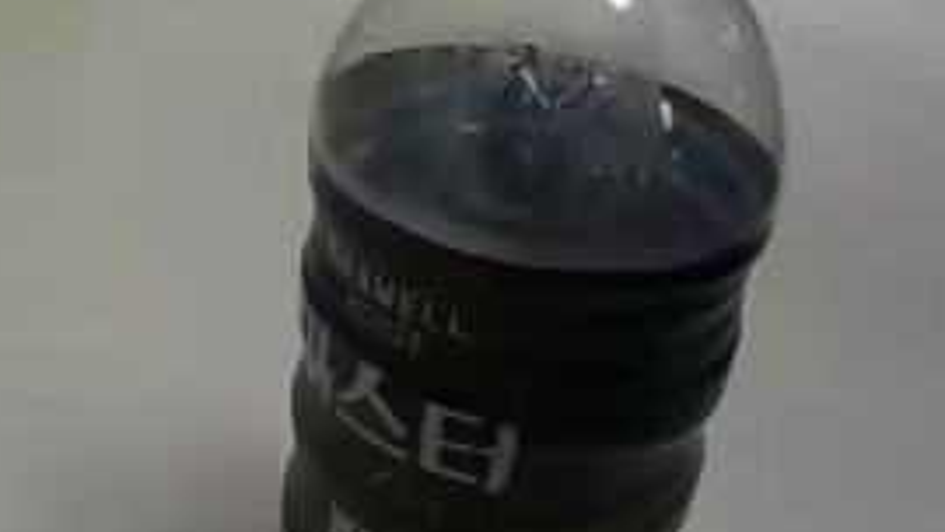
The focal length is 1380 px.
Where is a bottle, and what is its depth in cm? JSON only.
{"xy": [526, 390], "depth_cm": 18.7}
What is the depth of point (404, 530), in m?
0.208
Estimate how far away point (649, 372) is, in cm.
18.8
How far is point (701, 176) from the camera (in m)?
0.179
